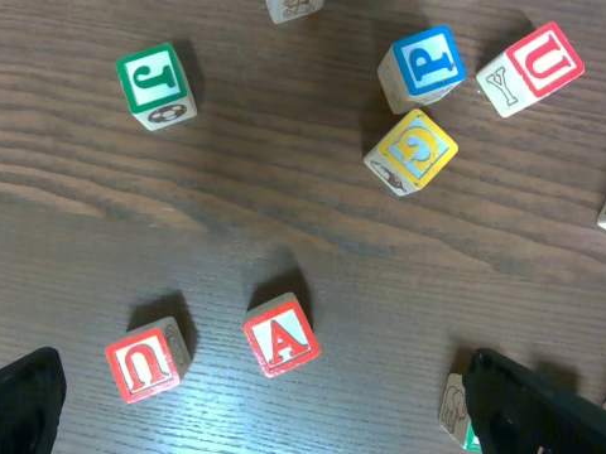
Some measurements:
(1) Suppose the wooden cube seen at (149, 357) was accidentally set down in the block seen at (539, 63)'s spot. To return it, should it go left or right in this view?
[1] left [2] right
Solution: [1] left
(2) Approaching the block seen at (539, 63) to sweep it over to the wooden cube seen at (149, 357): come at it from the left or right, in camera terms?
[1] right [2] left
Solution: [1] right
